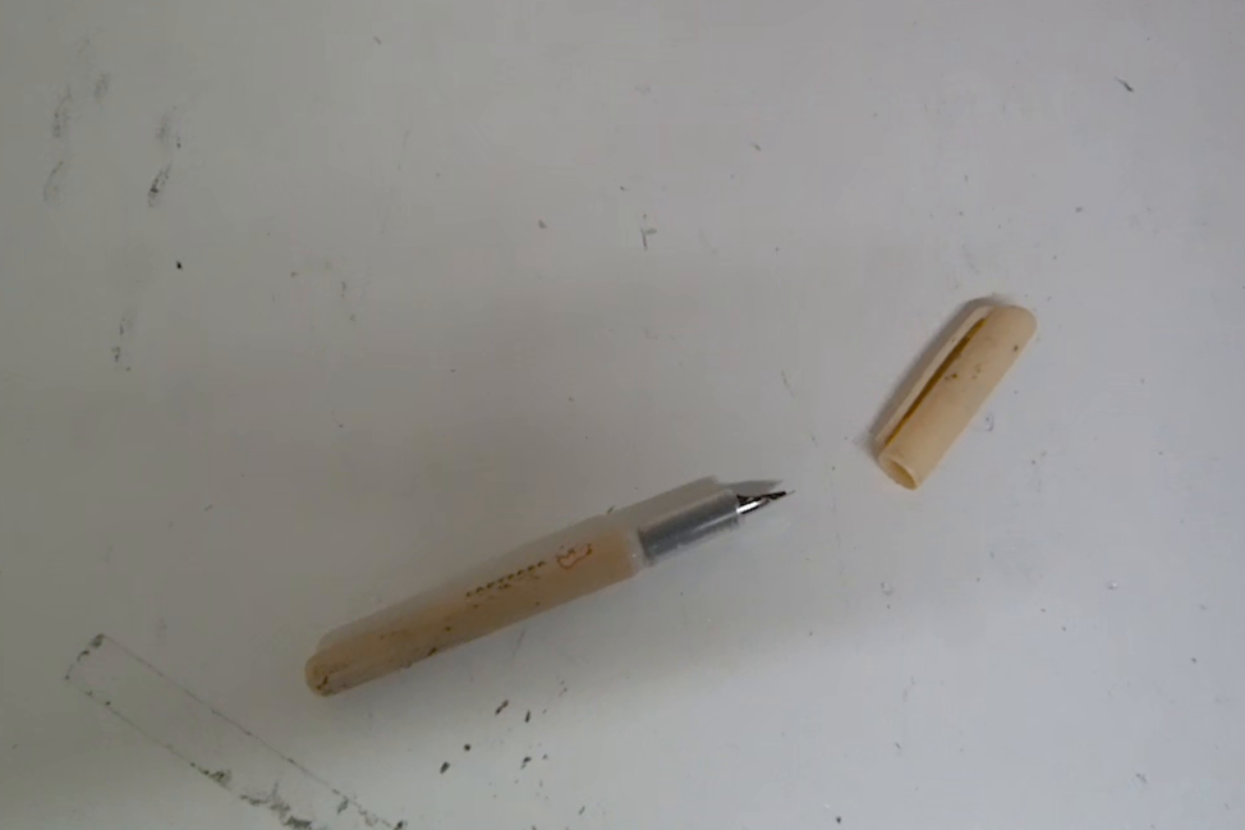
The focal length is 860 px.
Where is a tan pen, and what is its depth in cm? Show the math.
Location: (582, 559)
Endpoints: (306, 670), (770, 484)
Size in pixels = √((770 − 306)² + (670 − 484)²) = 500 px
Physical size ≈ 12.1 cm
Depth = focal length × physical size ÷ size in pixels = 860 × 12.1 ÷ 500 = 20.8 cm
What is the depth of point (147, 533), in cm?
20.9
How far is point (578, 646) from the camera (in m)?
0.217
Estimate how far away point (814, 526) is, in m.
0.230
